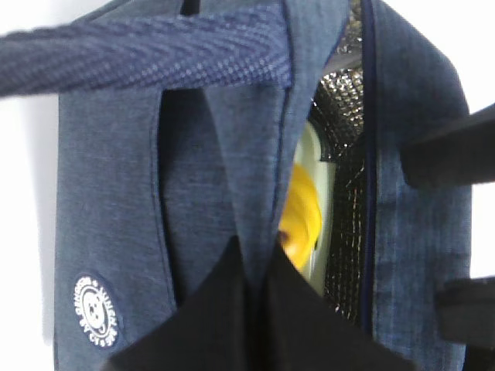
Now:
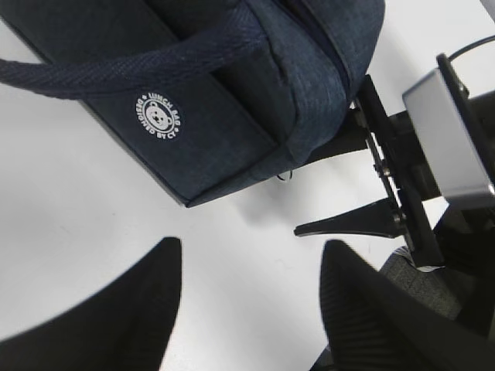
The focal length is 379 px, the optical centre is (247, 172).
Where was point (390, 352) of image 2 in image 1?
on the gripper
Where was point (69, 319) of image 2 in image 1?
on the gripper
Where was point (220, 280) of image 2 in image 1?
hidden
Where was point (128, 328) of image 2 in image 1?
on the gripper
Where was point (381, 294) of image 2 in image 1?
on the gripper
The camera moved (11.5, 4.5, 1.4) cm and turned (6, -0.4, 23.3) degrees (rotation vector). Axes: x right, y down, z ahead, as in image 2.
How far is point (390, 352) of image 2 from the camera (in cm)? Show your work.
Match in image 1: it moves with the camera, so can't triangulate
Estimated depth: about 7.1 cm
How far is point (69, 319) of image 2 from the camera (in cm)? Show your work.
Match in image 1: it moves with the camera, so can't triangulate
Estimated depth: about 7.0 cm
